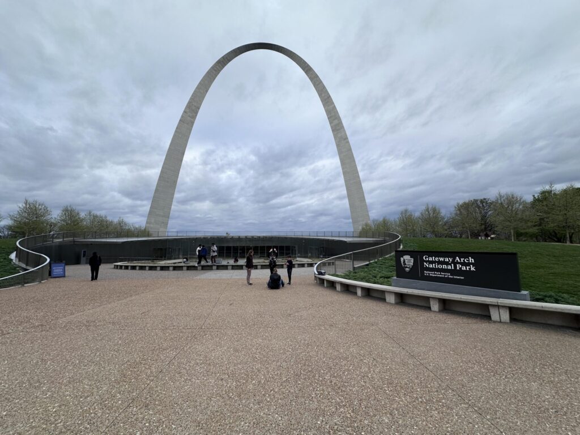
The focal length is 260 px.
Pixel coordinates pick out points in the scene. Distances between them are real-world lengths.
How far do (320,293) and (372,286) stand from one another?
222 cm

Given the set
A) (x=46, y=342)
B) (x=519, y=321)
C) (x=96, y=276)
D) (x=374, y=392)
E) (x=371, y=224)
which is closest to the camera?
(x=374, y=392)

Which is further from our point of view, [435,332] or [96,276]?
[96,276]

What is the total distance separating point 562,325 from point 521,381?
350cm

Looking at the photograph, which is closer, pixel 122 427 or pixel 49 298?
pixel 122 427

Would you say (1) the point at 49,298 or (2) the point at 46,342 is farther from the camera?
(1) the point at 49,298

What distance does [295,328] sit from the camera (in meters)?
5.75

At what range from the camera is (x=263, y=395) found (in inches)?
126

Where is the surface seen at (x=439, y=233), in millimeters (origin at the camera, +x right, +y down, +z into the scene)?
(31024, 3343, 52875)

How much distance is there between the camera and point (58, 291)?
10.6m

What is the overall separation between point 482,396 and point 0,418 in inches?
217

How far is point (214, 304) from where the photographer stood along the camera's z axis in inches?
320

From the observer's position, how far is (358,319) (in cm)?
644

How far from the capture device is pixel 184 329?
18.8 ft

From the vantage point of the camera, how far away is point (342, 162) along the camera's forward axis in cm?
4372

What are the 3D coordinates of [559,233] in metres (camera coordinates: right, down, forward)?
(43.77, 2.53, 41.41)

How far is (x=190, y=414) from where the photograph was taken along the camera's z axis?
9.28 feet

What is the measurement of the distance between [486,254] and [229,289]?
360 inches

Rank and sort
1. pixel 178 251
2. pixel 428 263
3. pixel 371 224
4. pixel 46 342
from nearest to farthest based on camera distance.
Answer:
pixel 46 342
pixel 428 263
pixel 178 251
pixel 371 224

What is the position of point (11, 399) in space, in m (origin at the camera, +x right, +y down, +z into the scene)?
(-3.38, 2.21, 3.10)

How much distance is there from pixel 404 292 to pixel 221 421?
669 centimetres

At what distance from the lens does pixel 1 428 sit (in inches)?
103

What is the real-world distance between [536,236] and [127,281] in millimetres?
60835
